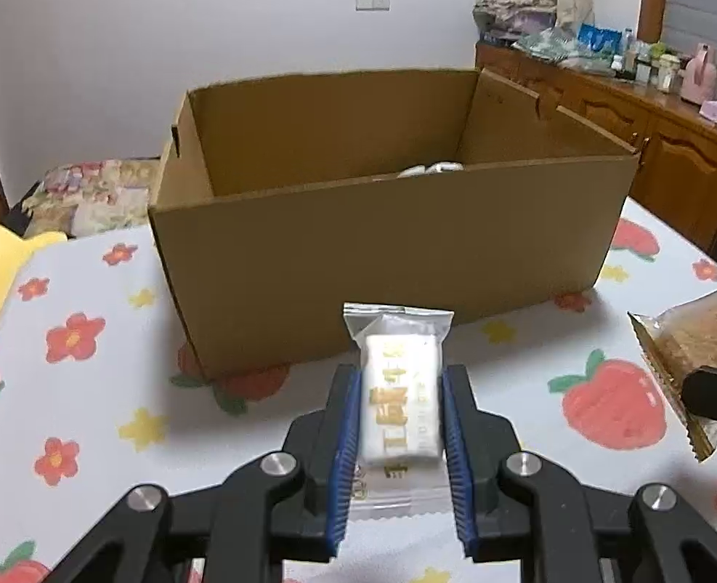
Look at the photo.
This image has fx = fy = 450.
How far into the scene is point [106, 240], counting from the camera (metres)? 0.394 m.
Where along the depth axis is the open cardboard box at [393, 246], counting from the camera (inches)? 9.4 in.
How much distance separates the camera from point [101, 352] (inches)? 11.1 in.
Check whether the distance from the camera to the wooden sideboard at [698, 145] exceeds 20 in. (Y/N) Y.
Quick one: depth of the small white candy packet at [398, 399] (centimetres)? 11.6 cm.
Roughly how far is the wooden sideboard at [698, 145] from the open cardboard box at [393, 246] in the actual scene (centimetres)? 134.8 cm.
